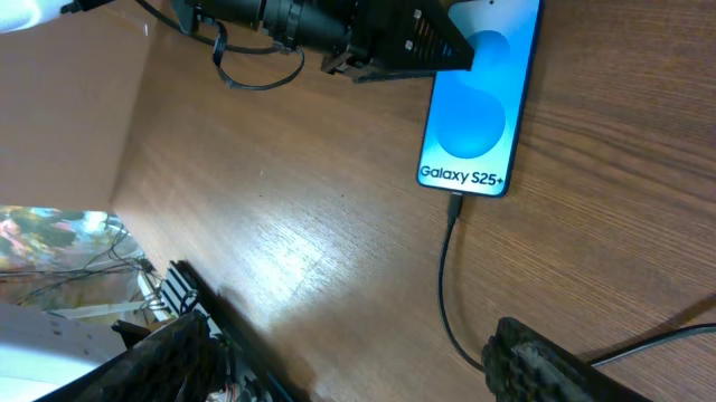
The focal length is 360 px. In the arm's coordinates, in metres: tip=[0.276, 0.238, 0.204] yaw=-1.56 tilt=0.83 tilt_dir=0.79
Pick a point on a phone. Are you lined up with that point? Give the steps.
Phone: pixel (478, 95)
Going straight down, the gripper lands at: (534, 279)
Error right in the picture ≈ -0.033 m
Error up in the picture ≈ 0.145 m
Picture right, in the arm's axes = (cos(yaw), sin(yaw)) = (cos(-1.56), sin(-1.56)) = (0.011, -1.000)
Picture up, in the arm's axes = (-sin(yaw), cos(yaw)) = (1.000, 0.011)
Move = error right × picture right + error up × picture up = -0.033 × (0.011, -1.000) + 0.145 × (1.000, 0.011) = (0.145, 0.035) m
Target = tip + move = (0.276, 0.238) + (0.145, 0.035) = (0.421, 0.273) m
Distance to move = √(0.145² + 0.035²) = 0.149 m
Lined up (within 0.02 m)? 0.149 ≥ 0.02, so no
